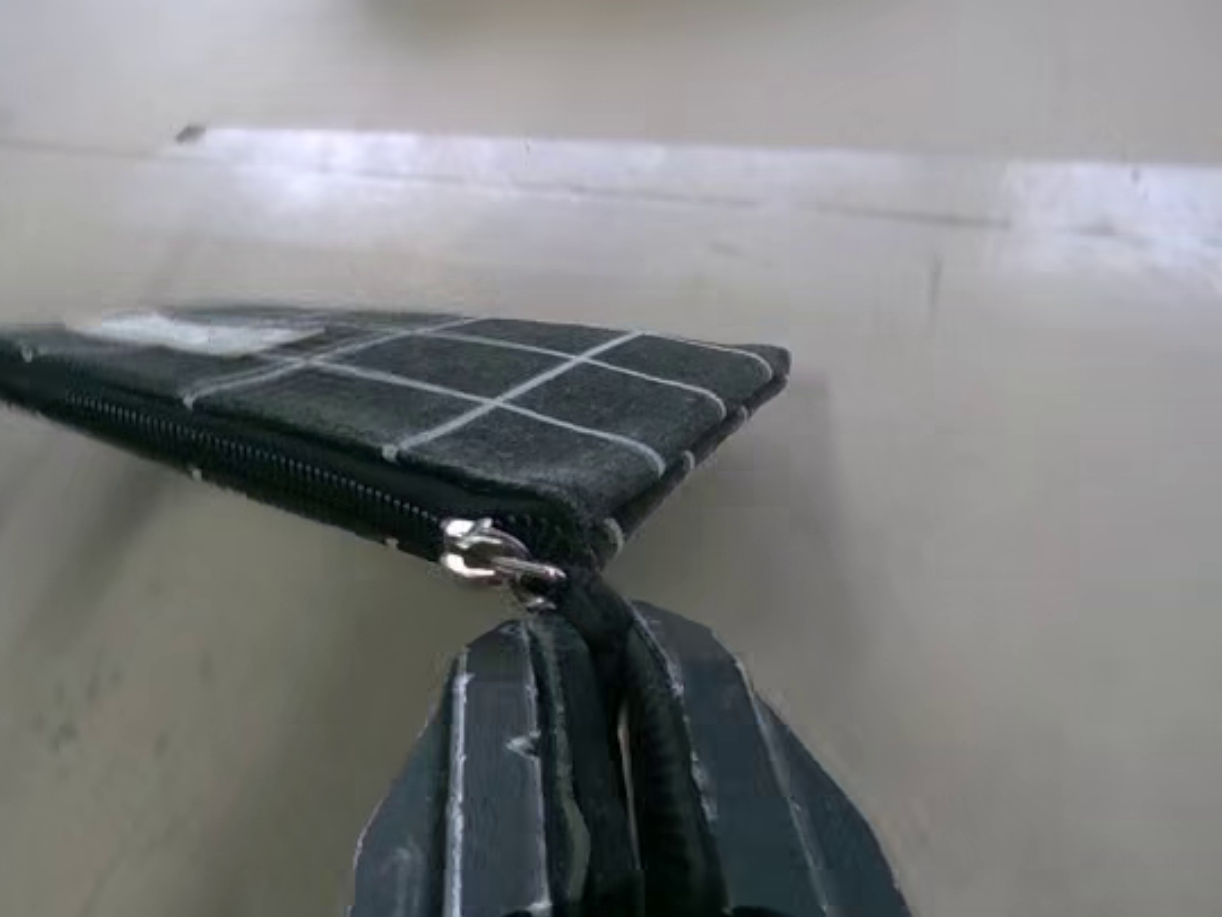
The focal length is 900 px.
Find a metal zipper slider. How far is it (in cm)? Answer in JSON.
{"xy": [483, 555], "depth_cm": 9.1}
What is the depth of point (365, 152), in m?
0.29
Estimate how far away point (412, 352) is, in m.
0.15
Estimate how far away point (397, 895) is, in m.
0.06
